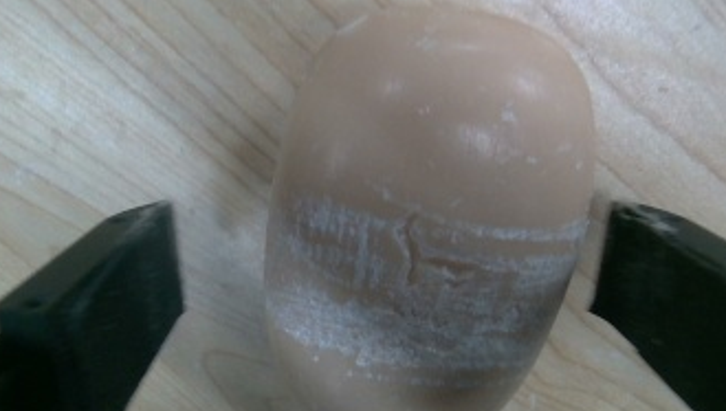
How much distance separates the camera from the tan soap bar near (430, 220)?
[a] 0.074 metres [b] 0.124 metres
a
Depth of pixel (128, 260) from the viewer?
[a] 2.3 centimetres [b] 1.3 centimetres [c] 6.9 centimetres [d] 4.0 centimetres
c
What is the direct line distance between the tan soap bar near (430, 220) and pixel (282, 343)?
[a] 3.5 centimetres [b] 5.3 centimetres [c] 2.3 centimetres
a
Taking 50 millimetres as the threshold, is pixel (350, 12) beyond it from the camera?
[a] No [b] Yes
b
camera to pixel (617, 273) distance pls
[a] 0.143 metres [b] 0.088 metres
b
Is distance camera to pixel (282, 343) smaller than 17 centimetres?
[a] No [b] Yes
b
